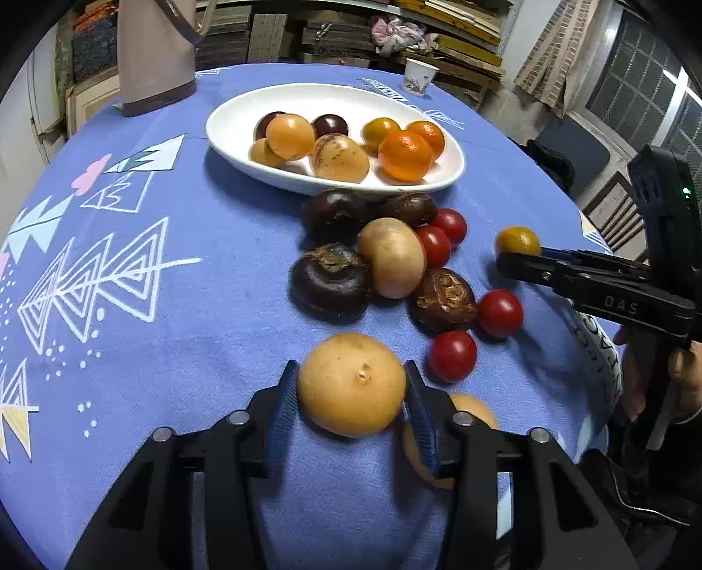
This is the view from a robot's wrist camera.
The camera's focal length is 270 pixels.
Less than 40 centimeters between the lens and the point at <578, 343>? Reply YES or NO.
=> YES
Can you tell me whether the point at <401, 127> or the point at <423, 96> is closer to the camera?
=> point at <401, 127>
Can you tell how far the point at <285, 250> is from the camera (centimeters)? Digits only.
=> 16.6
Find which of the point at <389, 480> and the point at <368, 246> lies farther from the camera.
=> point at <368, 246>
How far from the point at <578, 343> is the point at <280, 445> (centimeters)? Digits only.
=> 24.2
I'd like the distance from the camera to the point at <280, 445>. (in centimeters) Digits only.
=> 7.7
